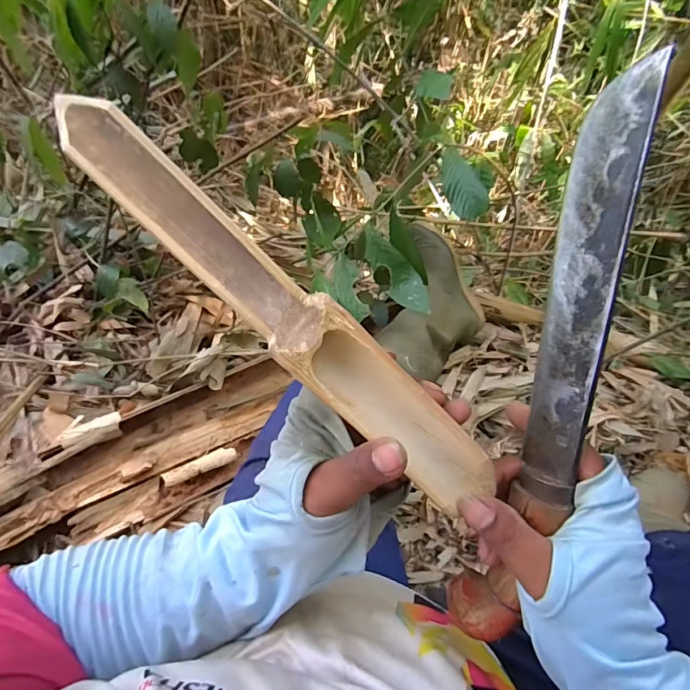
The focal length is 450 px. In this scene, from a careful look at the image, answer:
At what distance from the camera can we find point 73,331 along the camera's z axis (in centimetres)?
76.6

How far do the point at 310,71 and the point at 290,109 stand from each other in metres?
0.319

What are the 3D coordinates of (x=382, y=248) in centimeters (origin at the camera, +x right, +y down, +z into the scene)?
(6.5, -16.6, 76.7)

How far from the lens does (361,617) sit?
0.306 m

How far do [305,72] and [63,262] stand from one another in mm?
1654

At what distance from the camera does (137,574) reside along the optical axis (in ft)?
0.918

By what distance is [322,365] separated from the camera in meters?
0.237

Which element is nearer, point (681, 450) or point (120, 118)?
point (120, 118)

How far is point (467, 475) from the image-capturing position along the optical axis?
0.846ft

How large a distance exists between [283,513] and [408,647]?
143mm

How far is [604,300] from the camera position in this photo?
227mm

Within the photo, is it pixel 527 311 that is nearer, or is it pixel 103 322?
pixel 103 322

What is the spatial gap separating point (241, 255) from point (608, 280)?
0.614ft

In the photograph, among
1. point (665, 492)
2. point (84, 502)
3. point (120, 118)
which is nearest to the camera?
point (120, 118)

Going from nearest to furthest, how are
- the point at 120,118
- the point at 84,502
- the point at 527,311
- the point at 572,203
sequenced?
the point at 120,118, the point at 572,203, the point at 84,502, the point at 527,311

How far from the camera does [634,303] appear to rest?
5.604ft

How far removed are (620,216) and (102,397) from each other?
772 mm

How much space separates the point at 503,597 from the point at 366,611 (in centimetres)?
9.8

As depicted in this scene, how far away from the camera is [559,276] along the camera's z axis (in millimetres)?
248

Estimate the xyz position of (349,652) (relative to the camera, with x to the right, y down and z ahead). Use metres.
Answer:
(0.003, 0.190, 0.274)

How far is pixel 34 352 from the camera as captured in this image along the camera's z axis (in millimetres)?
779

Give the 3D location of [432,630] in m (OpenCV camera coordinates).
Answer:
(0.062, 0.201, 0.314)

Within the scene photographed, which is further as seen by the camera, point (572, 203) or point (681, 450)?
point (681, 450)
